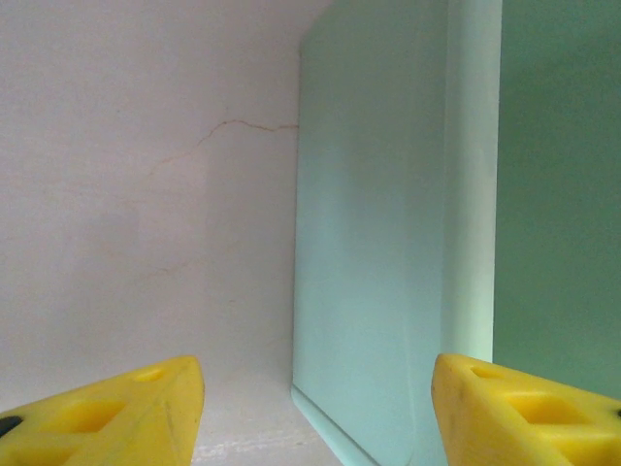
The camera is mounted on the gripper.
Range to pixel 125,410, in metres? around 0.067 metres
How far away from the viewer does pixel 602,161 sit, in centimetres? around 29.5 centimetres
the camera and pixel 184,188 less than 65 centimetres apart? yes
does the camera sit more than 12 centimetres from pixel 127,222 yes
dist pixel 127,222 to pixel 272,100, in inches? around 5.4 inches
